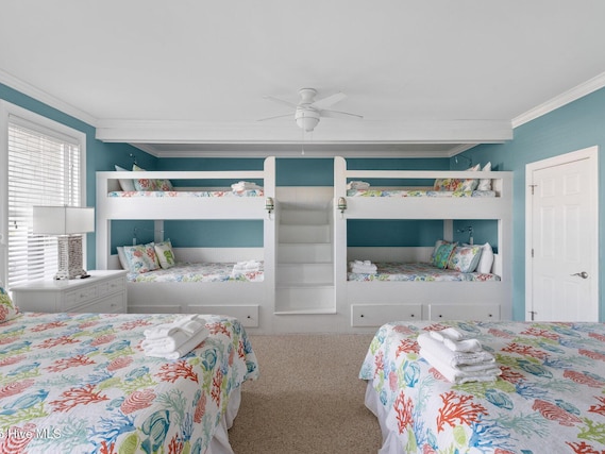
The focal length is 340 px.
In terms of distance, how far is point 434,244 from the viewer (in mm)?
5265

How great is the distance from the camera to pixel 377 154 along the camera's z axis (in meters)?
5.15

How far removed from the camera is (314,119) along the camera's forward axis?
118 inches

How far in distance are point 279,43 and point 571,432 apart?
233 cm

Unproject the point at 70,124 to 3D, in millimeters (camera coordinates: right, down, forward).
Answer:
(-2357, -1038, 3478)

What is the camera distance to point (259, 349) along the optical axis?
336cm

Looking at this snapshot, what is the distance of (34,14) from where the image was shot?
6.18 feet

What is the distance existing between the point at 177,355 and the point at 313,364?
172 cm

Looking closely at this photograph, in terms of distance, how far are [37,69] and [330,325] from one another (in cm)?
346

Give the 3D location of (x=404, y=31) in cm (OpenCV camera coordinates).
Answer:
(61, -117, 203)

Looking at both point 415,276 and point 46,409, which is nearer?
point 46,409

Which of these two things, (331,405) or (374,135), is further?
(374,135)

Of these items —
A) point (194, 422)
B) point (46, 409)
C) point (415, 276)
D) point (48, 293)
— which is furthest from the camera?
point (415, 276)

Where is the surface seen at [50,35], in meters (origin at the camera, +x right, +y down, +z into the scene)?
(-1.55, -1.17, 2.10)

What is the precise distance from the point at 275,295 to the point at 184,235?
6.89 ft

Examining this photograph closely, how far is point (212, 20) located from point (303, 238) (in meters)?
3.13

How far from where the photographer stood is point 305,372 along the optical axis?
2.83 m

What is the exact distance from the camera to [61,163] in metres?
3.38

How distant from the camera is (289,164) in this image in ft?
17.1

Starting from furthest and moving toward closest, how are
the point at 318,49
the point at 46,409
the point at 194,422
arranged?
the point at 318,49
the point at 194,422
the point at 46,409

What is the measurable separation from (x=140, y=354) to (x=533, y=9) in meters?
2.66

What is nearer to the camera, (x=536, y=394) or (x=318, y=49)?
(x=536, y=394)

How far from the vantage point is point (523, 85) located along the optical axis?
9.30 ft
